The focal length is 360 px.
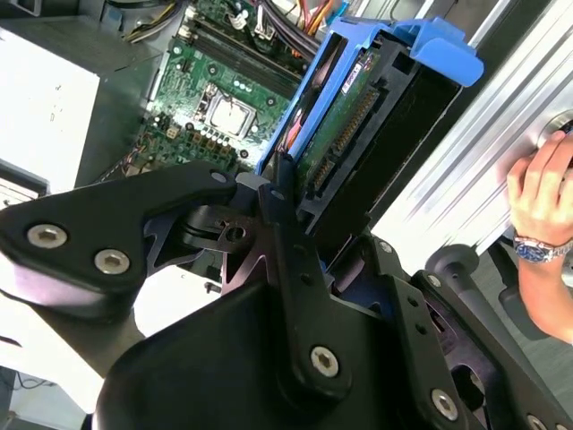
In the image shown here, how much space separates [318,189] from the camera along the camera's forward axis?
0.127 meters

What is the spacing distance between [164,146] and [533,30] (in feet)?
1.467

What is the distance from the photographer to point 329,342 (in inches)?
2.74

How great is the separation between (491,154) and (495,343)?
0.430 m

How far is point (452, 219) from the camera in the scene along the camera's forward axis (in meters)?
0.513

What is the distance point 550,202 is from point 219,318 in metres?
0.480

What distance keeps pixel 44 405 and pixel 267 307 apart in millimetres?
2659

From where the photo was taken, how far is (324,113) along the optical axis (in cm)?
14.5

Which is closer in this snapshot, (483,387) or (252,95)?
(483,387)

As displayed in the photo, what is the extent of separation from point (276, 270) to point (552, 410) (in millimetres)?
76

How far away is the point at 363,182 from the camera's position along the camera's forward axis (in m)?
0.123

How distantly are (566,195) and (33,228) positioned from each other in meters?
0.500

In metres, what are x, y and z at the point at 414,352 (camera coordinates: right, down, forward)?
(0.029, 0.031, 0.078)

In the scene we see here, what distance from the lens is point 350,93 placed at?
12.2 cm

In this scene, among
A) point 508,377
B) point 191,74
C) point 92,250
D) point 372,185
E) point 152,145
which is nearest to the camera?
point 92,250

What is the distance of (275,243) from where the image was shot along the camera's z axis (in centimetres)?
9.1

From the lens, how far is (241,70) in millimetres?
396

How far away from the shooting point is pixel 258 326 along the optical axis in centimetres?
7.4

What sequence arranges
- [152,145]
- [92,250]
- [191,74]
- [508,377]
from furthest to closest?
[152,145], [191,74], [508,377], [92,250]

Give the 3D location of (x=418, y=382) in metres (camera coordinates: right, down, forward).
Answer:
(0.027, 0.034, 0.071)

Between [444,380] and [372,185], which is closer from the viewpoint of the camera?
[444,380]

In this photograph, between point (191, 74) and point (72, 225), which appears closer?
point (72, 225)

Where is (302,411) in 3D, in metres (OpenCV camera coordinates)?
(0.003, 0.035, 0.062)
